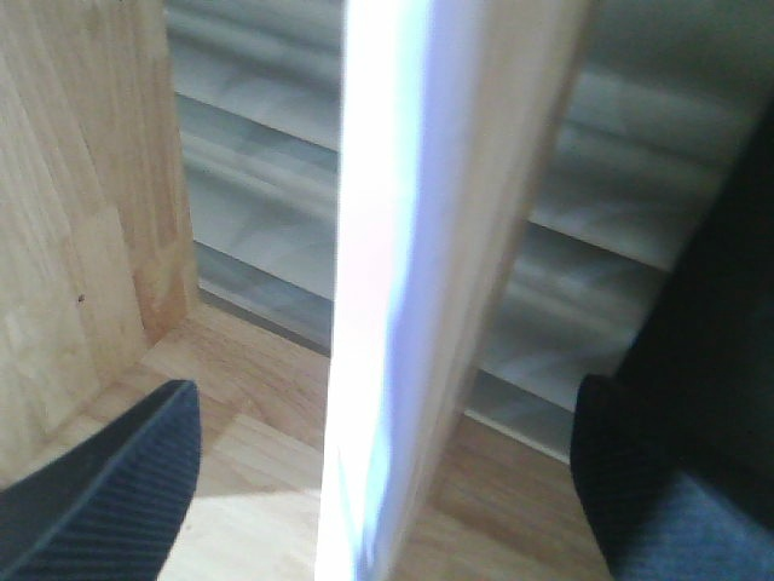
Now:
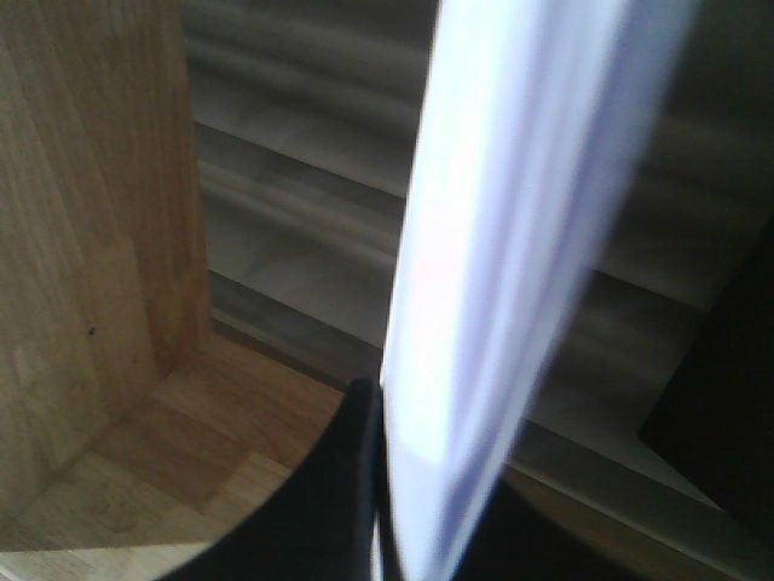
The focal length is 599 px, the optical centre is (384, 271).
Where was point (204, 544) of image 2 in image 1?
[195, 500]
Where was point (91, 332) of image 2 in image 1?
[80, 299]
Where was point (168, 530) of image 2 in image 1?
hidden
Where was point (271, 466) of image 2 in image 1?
[258, 427]
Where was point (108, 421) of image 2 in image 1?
[99, 387]
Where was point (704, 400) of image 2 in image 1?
[667, 357]
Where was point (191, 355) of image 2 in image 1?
[179, 323]
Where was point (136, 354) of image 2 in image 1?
[124, 321]
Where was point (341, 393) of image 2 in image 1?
[325, 358]
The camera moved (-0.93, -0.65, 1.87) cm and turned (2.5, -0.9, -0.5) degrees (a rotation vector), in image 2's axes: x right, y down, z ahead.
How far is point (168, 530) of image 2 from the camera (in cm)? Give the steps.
Match in image 1: hidden, so can't triangulate
Estimated depth ≈ 52.1 cm
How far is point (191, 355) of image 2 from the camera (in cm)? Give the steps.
Match in image 1: (179, 323)
Lens distortion: small
Without the rotation = (179, 323) rotated by (-2.5, 0.9, 0.5) degrees = (188, 347)
Shift in y = 347 - 355 = -8 px, too small to triangulate
Estimated depth ≈ 69.3 cm
